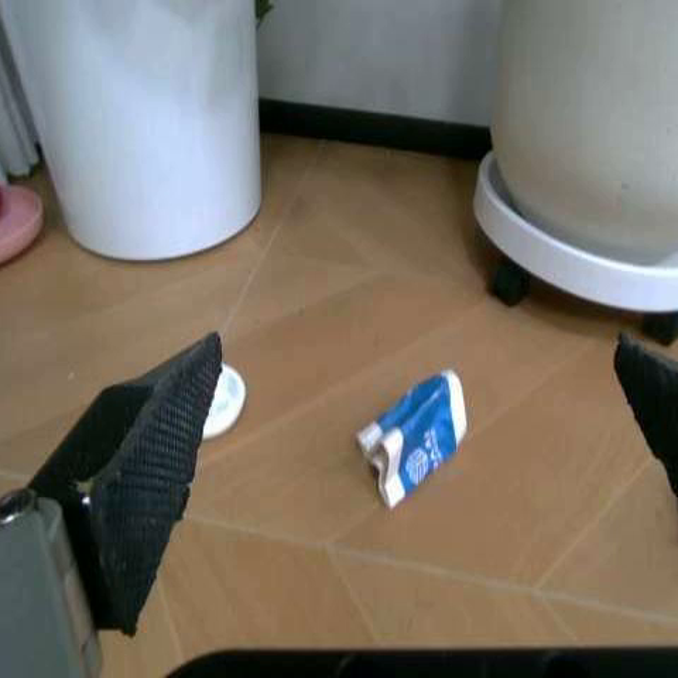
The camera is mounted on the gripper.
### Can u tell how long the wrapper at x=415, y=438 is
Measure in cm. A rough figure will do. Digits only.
12

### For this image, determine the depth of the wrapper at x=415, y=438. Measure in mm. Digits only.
477

